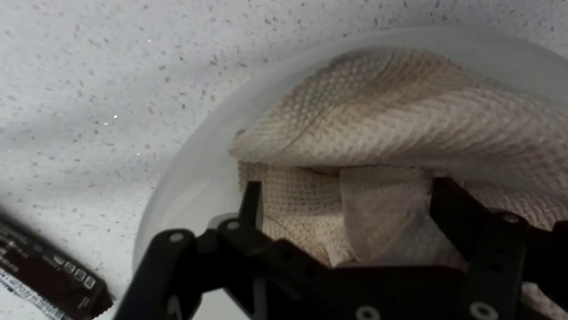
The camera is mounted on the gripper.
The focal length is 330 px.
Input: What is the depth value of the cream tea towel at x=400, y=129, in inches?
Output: 5.3 in
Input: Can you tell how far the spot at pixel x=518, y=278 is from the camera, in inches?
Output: 3.2 in
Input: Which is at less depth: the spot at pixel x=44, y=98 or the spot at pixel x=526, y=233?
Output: The spot at pixel x=526, y=233
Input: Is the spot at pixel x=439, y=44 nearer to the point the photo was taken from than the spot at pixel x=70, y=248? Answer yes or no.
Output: Yes
